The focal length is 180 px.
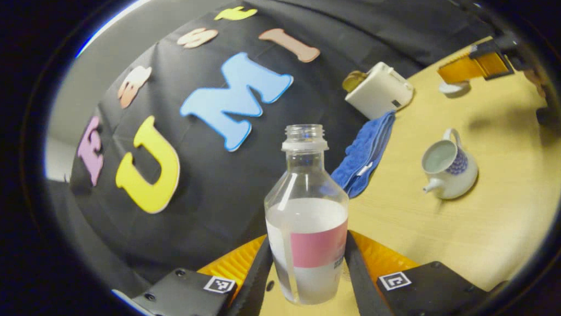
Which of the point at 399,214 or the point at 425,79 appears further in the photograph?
the point at 425,79

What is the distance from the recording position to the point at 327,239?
0.315ft

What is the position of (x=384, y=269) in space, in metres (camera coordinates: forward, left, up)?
(0.068, -0.057, -0.074)

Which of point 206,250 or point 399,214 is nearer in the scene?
point 399,214

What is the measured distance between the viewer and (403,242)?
186 mm

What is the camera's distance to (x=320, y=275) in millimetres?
99

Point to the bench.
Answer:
(500, 216)

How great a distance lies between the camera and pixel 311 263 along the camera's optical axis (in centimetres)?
9.7

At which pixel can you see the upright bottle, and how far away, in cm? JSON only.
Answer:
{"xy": [307, 216], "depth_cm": 9.8}

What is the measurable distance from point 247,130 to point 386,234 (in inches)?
21.01

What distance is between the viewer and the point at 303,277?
0.329 feet

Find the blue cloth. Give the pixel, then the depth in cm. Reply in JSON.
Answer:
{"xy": [364, 152], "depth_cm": 48.1}

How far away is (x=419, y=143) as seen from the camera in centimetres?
30.1

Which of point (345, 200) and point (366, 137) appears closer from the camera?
point (345, 200)

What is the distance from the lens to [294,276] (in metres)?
0.103

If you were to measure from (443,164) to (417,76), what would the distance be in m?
0.599

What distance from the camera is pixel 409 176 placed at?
0.907 ft

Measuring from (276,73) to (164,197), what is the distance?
27.65 inches

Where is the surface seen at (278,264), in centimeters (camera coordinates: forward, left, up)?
(11.1, 0.5, -9.3)

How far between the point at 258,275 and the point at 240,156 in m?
0.521

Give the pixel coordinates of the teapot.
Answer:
[449, 165]
